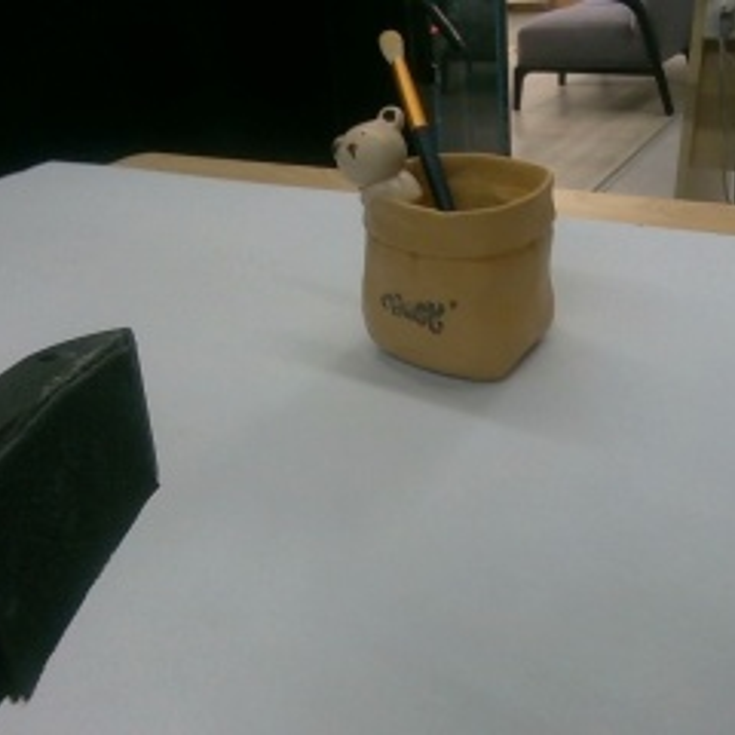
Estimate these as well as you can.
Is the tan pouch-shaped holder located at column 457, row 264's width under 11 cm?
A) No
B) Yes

B

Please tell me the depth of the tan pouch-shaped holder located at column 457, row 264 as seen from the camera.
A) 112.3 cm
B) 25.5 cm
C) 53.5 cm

B

